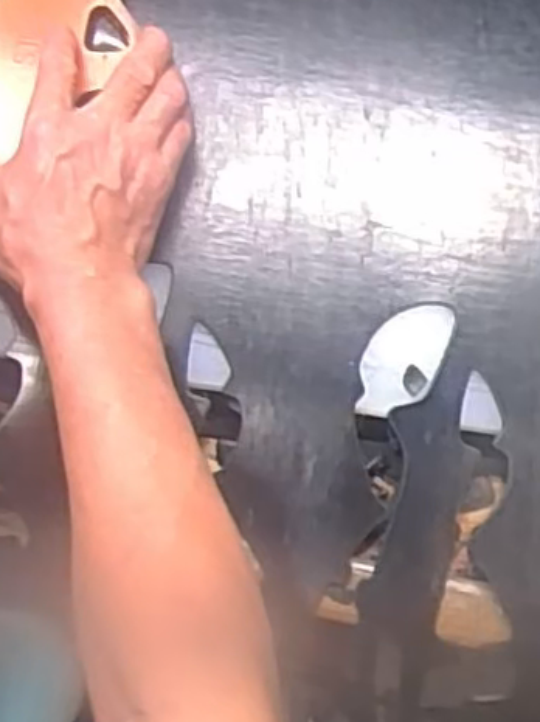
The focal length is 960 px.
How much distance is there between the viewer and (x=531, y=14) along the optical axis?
1.853 ft

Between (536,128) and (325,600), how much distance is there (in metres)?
0.295

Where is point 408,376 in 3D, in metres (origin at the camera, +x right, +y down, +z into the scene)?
(0.076, 0.008, 0.523)

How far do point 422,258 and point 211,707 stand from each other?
283mm

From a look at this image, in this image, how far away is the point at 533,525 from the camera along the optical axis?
1.670ft

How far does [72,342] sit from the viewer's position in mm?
451

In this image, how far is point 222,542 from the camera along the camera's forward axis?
0.409 m

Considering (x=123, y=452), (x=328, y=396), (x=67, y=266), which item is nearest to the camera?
(x=123, y=452)

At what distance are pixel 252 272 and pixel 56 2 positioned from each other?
0.632 ft

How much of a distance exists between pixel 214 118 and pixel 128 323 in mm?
159

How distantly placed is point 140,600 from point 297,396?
167 mm

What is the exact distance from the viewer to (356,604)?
20.09 inches

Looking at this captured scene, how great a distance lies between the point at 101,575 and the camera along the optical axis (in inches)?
15.67

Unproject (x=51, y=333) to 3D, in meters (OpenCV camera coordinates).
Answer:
(-0.103, -0.013, 0.456)

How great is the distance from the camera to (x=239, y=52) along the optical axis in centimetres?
56.7

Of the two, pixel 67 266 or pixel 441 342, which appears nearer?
pixel 67 266

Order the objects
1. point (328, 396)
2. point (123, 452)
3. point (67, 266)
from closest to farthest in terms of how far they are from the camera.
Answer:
1. point (123, 452)
2. point (67, 266)
3. point (328, 396)

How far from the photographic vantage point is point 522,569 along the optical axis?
1.663ft

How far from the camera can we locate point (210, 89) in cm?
56.1

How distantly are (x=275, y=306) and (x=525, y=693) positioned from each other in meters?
0.257

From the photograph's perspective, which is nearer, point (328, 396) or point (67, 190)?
point (67, 190)

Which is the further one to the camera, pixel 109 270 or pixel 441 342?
pixel 441 342

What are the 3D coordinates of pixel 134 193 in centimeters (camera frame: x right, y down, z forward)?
(-7.0, -8.7, 49.7)
